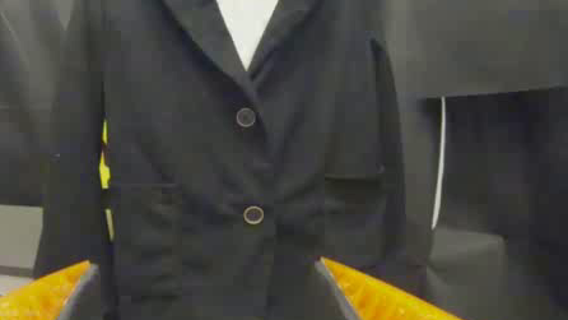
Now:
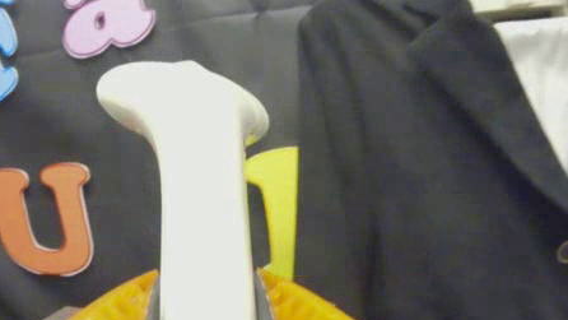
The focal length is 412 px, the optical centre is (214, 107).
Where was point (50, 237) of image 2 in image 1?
out of view
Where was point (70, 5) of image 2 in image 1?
out of view
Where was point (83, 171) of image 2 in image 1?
out of view
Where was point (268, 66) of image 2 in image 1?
hidden
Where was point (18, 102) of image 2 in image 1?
out of view
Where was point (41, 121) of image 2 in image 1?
out of view
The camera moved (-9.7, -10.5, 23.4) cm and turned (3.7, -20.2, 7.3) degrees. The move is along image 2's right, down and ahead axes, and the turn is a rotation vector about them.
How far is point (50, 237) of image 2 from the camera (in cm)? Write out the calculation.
Same point in image 1: out of view, so can't triangulate
Estimated depth ≈ 82.4 cm
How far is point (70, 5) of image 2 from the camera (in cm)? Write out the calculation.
Same point in image 1: out of view, so can't triangulate
Estimated depth ≈ 84.3 cm
